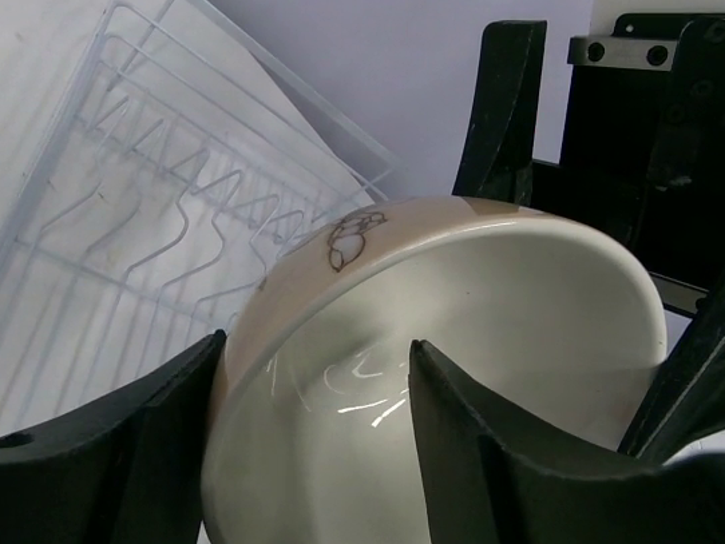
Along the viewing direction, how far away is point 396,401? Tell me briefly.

7 inches or so.

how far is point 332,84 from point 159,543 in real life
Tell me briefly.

I'd say 23 inches.

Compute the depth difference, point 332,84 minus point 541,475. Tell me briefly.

Roughly 22 inches farther from the camera.

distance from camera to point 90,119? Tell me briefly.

Looks like 16 inches.

